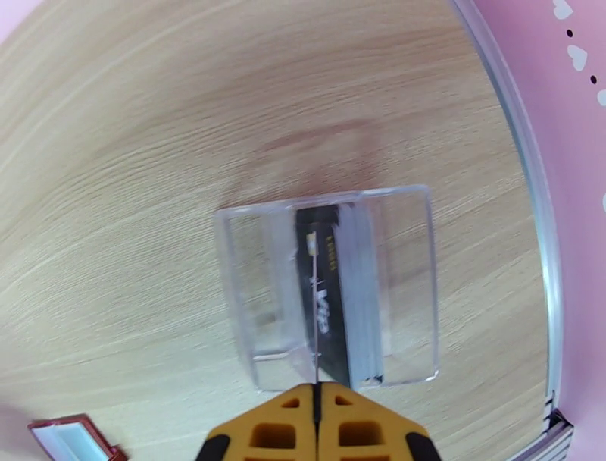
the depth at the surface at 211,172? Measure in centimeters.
Roughly 19.8 cm.
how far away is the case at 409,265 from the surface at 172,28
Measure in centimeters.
I'd say 25.3 cm.
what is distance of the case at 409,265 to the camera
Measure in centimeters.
Roughly 21.0 cm.
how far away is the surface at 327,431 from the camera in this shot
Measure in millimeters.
Close to 64 mm.
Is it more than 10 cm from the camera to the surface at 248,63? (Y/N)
Y.
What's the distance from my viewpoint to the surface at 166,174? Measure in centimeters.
19.5 cm, roughly.
